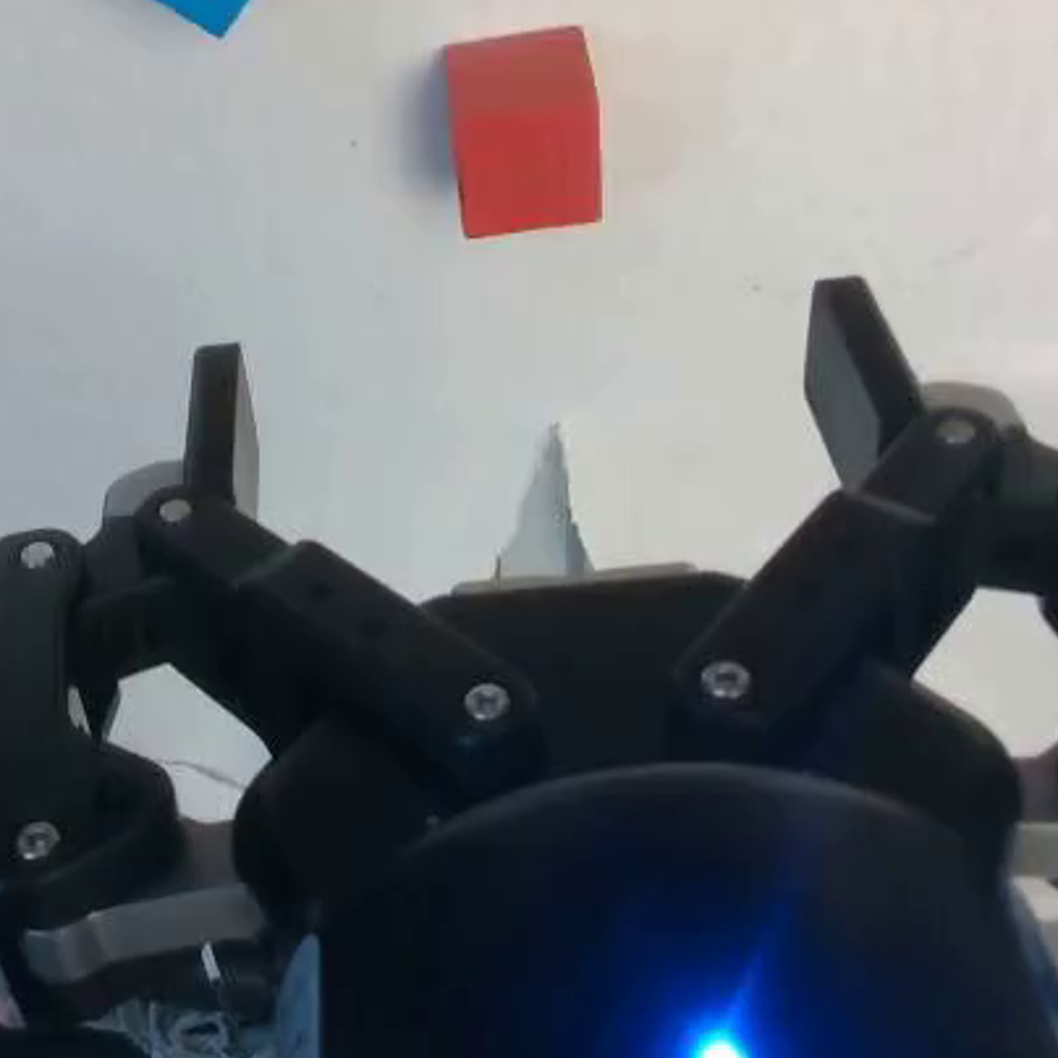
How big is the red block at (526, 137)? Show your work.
True size ≈ 6.7 cm
Endpoints: (514, 34), (537, 226)
Apparent size = √((537 − 514)² + (226 − 34)²) = 193 px
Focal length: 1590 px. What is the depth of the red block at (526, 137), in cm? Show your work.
Depth = focal length × true size / apparent size = 1590 × 6.7 / 193 = 55.2 cm
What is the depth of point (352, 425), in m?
0.695
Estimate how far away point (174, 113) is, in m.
0.588
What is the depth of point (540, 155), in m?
0.537
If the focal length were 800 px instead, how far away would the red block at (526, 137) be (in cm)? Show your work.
Depth = focal length × true size / apparent size = 800 × 6.7 / 193 = 27.8 cm
